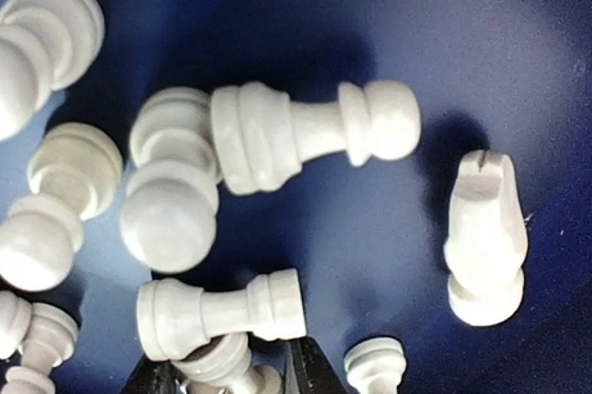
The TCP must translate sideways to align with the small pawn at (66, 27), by 0.023m to the left.
